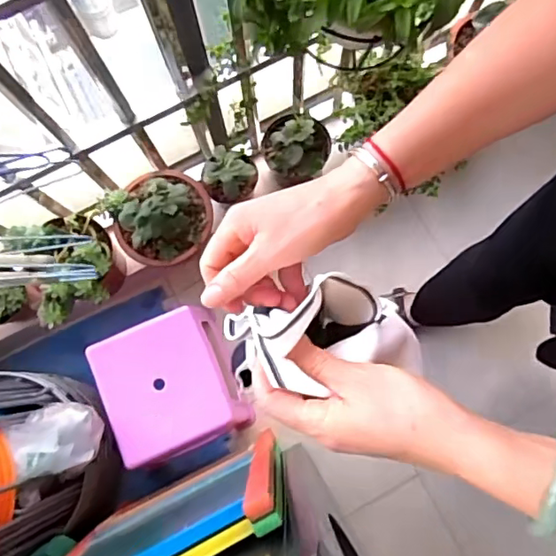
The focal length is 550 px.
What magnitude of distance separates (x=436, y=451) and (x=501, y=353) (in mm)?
954

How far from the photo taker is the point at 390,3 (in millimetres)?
510

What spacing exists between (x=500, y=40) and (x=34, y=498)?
34.70 inches

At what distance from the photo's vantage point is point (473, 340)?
119.3cm

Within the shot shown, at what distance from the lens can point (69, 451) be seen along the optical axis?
87.4cm

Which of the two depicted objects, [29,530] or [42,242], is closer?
[29,530]

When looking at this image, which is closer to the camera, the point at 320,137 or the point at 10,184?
the point at 10,184

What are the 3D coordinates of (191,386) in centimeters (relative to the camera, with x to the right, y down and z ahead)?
(-16.1, 19.9, 104.1)

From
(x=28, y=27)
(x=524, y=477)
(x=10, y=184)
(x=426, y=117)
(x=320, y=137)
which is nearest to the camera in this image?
(x=524, y=477)

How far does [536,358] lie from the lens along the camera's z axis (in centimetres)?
117.1

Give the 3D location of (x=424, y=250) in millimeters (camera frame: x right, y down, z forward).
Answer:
(329, -66, 1243)

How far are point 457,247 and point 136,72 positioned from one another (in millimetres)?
782

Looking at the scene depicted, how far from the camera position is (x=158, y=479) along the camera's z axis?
1175 millimetres

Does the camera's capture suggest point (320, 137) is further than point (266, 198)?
Yes

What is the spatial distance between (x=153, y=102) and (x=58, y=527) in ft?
2.73

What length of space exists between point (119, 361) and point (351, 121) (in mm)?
660

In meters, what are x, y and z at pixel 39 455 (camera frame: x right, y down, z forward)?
(-0.357, 0.262, 0.841)

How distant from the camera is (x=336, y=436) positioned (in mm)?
342

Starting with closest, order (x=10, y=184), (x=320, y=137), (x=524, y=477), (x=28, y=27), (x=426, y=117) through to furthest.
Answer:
(x=524, y=477) < (x=426, y=117) < (x=28, y=27) < (x=10, y=184) < (x=320, y=137)

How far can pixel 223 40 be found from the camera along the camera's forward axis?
2.707 ft

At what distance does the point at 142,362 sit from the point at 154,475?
284mm

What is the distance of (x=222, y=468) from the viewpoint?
0.97 meters

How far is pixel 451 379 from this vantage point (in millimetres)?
1238
